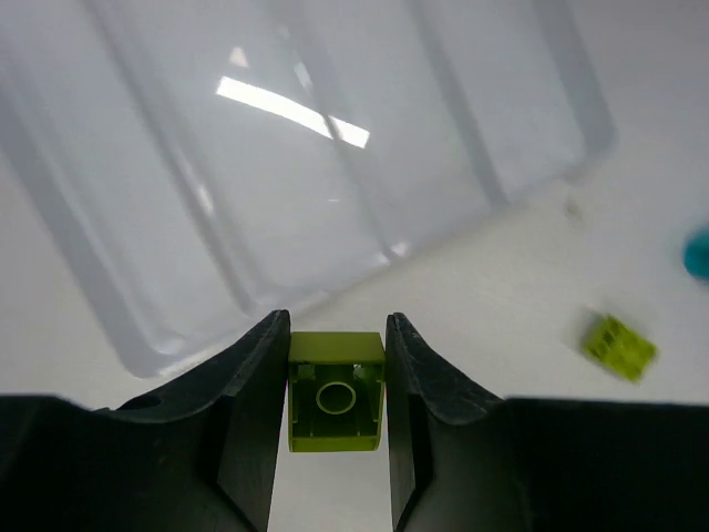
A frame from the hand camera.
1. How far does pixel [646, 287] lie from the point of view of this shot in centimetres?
Around 31.9 cm
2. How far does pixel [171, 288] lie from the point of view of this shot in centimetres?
Around 29.6 cm
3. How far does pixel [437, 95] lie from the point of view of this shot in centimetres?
Around 28.9 cm
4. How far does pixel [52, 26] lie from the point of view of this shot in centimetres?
Around 27.0 cm
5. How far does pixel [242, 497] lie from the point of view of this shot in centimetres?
Around 8.6 cm
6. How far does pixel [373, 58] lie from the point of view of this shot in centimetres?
Around 28.4 cm
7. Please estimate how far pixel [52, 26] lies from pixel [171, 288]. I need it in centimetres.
Around 18.0 cm
